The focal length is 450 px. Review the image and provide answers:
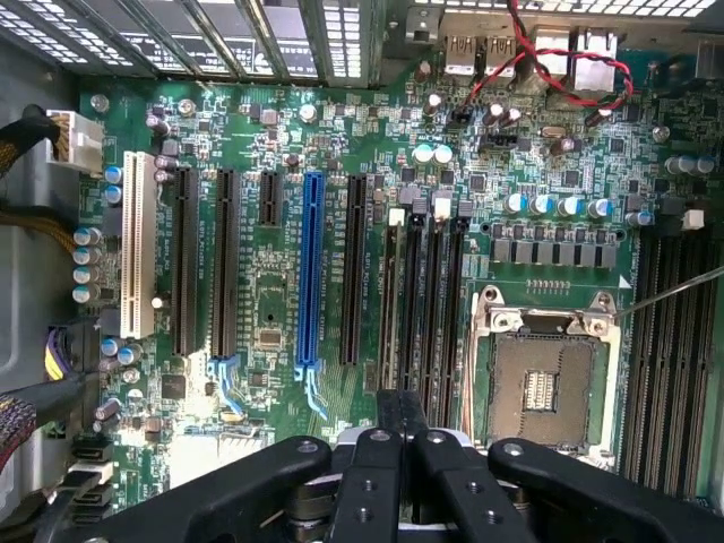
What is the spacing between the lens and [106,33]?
169 mm

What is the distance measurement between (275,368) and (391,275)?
0.241ft

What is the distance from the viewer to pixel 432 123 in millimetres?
213

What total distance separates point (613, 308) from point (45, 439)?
283 mm

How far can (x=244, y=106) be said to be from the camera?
0.212 meters

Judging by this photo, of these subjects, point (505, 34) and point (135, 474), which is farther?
point (135, 474)

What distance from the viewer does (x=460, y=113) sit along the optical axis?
0.194 metres

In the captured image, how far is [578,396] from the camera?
0.221 meters

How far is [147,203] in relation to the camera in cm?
20.4

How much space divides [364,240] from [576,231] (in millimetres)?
103

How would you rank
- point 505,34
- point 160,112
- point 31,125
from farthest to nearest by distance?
point 160,112 → point 505,34 → point 31,125

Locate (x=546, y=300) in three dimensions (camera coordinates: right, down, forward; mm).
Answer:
(91, 12, 218)

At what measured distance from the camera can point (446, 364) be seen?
0.218 m

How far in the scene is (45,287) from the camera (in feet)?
0.665

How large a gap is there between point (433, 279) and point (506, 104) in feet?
0.298

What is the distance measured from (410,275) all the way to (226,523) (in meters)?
0.148

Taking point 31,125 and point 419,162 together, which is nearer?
point 31,125

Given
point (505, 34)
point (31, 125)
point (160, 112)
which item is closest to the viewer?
point (31, 125)

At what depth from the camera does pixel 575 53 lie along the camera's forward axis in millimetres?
181

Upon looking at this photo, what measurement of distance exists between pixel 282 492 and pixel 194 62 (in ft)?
0.597

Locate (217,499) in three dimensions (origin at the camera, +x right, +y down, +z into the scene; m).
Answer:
(-0.026, 0.041, 0.082)

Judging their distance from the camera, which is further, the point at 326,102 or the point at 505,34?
the point at 326,102

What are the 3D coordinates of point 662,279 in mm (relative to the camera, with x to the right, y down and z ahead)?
(147, 2, 216)
